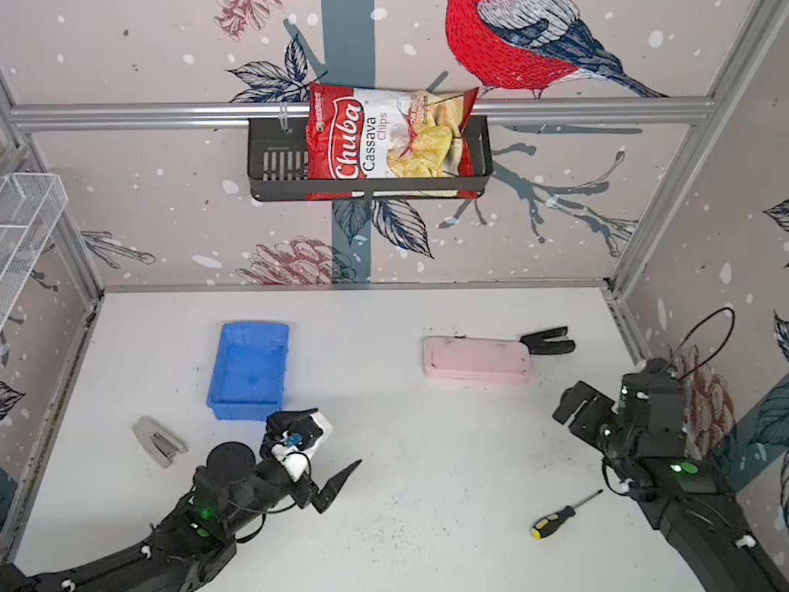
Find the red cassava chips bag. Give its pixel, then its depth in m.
(357, 131), 0.885 m
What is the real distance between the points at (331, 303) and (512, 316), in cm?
42.0
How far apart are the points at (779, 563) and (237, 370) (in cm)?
95.3
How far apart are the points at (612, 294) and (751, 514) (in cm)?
52.8
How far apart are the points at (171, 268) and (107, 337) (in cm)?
20.4
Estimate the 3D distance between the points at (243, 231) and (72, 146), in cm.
35.4
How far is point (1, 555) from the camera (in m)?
0.910
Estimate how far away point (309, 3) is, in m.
0.844
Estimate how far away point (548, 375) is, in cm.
108.1
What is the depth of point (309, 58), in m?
0.912
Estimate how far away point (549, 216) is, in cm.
114.5
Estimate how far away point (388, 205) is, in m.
1.132
